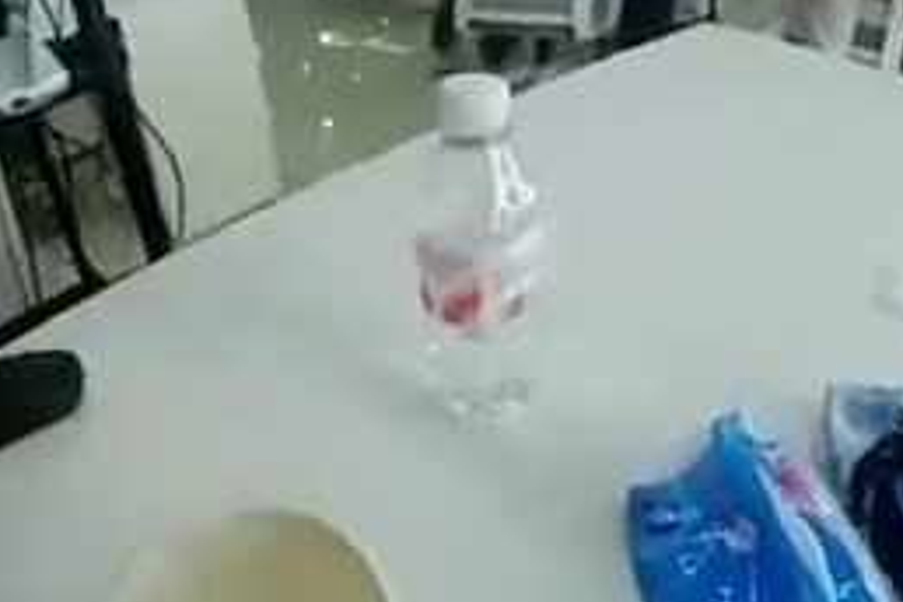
Operator: Grasp planning: width of the bottle, in inches? A rough figure will do. Write numbers in words.
Robot: two inches
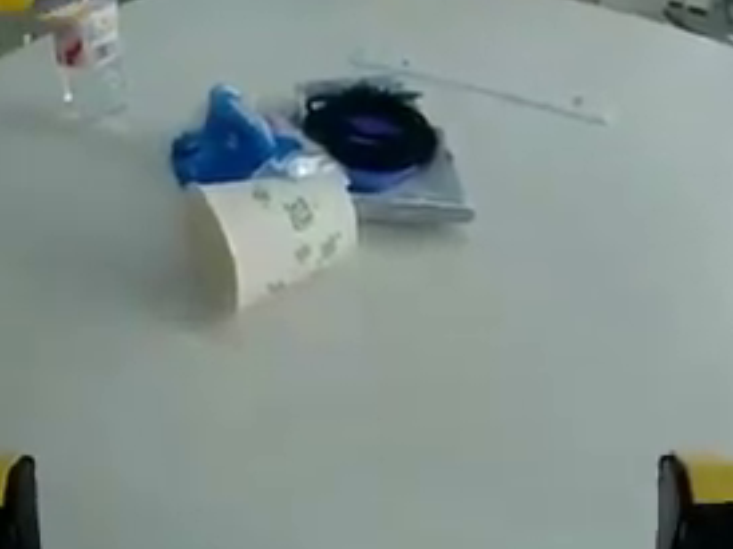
Operator: Grasp planning: width of the paper cup, in inches? A rough figure will do. Write numbers in words.
Robot: two inches
